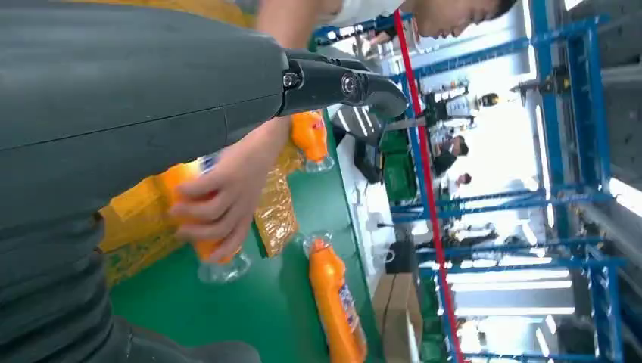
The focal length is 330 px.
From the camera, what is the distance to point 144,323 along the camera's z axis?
319 millimetres

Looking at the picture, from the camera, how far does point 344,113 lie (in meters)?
0.94
